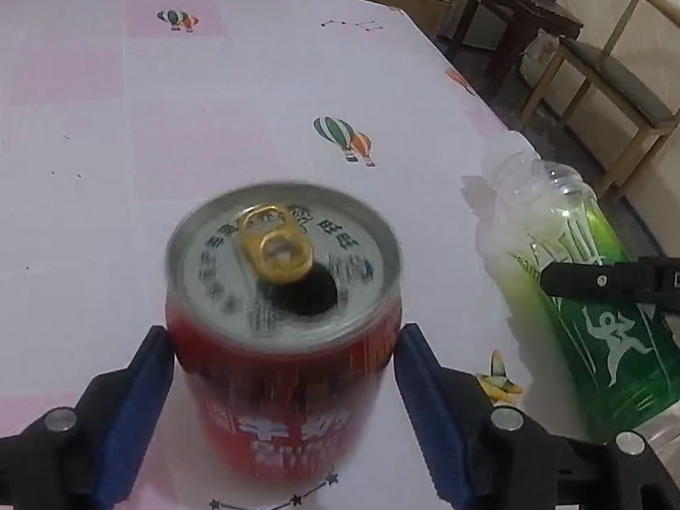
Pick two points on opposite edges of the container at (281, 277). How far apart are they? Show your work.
True size ≈ 5.5 cm
Opposite edges: (171, 332), (397, 332)
Size in pixels = 397 - 171 = 226 px
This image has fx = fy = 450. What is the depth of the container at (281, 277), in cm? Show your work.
Distance = focal length · true size / size in pixels = 450 · 5.5 / 226 = 11.0 cm
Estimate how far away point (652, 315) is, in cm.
15.4
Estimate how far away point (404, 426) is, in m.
0.178
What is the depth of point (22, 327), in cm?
16.9
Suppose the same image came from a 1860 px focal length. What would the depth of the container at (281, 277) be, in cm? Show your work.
Distance = focal length · true size / size in pixels = 1860 · 5.5 / 226 = 45.3 cm
